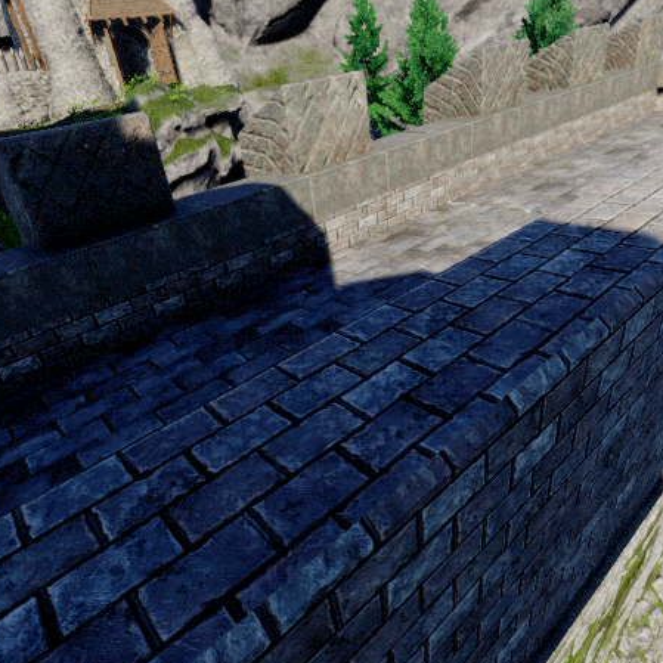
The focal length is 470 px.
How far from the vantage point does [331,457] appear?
5.27 ft

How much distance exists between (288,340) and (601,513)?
9.13ft

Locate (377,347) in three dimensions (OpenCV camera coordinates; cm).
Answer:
(21, 8, 218)

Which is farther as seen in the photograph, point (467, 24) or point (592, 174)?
point (467, 24)

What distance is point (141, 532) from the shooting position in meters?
1.42

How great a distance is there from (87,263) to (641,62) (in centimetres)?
1301

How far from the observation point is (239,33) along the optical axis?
4098 cm

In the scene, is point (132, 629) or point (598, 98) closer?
point (132, 629)

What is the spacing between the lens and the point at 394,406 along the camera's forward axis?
180 centimetres

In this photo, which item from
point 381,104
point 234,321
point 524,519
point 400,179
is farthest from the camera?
point 381,104

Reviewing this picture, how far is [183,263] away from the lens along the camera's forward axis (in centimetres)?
496

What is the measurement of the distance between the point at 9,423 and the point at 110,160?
2549mm

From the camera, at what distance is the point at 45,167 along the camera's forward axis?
13.5 feet

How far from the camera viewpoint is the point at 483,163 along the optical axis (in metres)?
8.00

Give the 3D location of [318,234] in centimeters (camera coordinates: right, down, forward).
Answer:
(-18, -124, 608)

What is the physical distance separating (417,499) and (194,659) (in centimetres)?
75

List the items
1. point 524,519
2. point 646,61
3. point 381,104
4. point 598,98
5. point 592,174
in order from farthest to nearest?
point 381,104 > point 646,61 > point 598,98 > point 592,174 > point 524,519

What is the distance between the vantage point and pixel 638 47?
438 inches

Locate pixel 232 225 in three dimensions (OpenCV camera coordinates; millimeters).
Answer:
(-1105, -1172, 5217)

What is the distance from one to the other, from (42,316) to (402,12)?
4635cm

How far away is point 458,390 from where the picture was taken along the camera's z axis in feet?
6.03

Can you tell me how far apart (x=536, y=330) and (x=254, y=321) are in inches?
128
